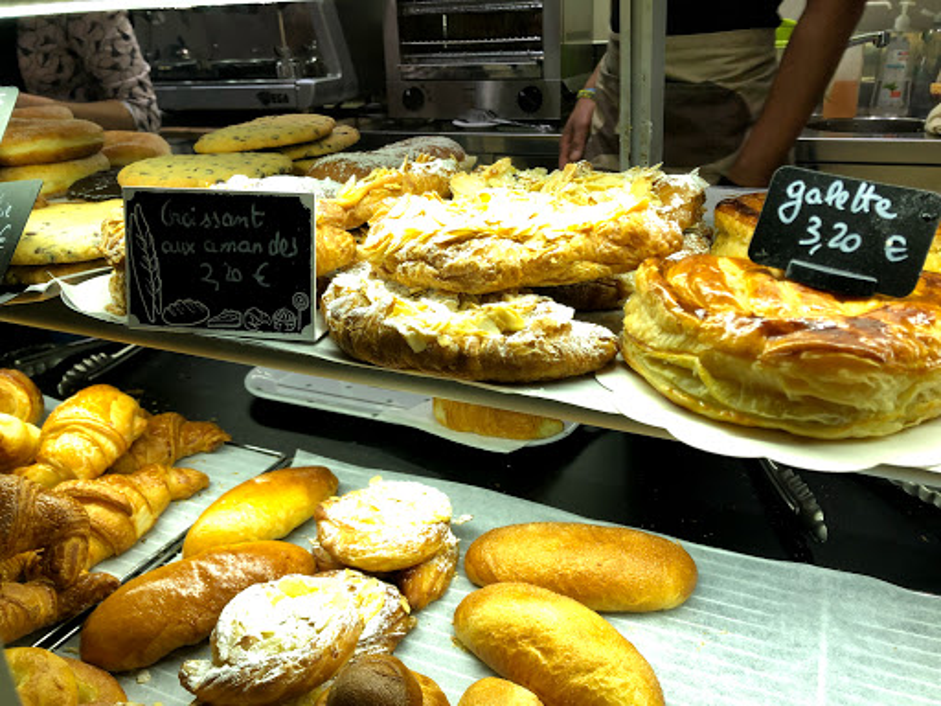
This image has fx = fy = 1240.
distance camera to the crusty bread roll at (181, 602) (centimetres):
67.2
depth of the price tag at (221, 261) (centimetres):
61.1
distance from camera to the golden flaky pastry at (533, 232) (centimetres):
59.0
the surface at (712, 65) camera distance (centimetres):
91.9
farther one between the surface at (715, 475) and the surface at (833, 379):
surface at (715, 475)
